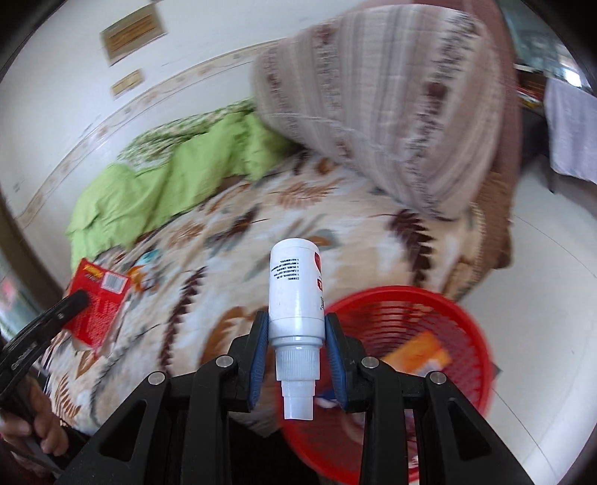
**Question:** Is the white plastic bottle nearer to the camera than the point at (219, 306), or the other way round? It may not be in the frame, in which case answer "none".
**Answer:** The white plastic bottle

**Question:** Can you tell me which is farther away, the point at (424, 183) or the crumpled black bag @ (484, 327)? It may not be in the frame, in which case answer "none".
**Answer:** none

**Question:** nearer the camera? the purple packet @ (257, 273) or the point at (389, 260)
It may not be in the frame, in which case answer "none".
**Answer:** none

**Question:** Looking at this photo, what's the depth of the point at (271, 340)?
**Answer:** ~11 cm

